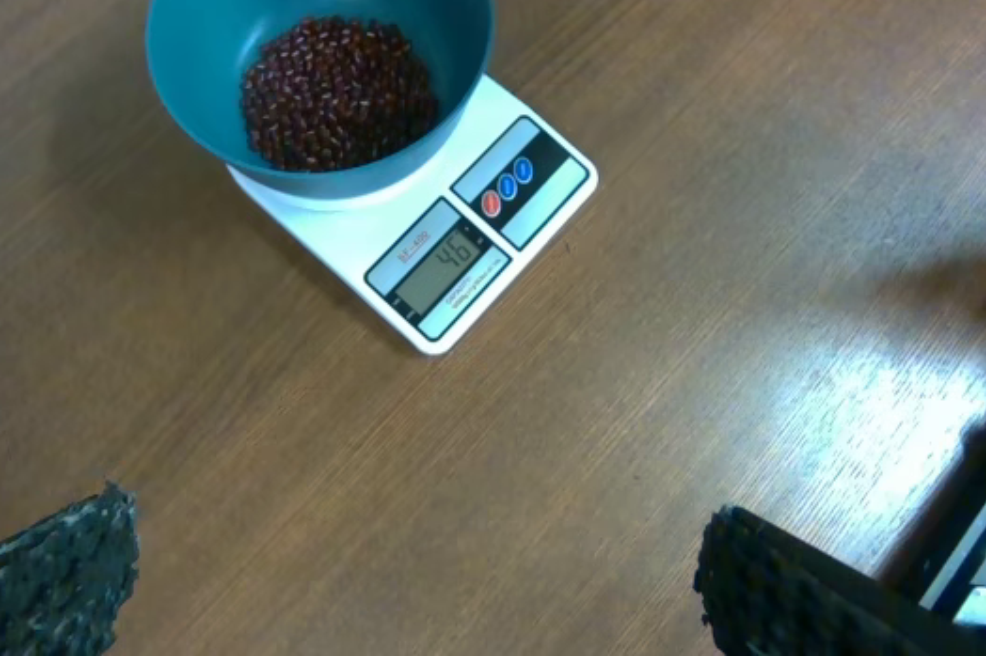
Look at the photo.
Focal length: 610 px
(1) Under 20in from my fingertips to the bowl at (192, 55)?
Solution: yep
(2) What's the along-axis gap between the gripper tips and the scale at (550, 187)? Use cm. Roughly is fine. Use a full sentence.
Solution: In the gripper's forward direction, the gap from the tips to the scale at (550, 187) measures 29cm.
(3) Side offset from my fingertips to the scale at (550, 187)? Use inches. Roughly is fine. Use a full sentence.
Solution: The horizontal offset in the image from the tool tip to the scale at (550, 187) is 3in to the right.
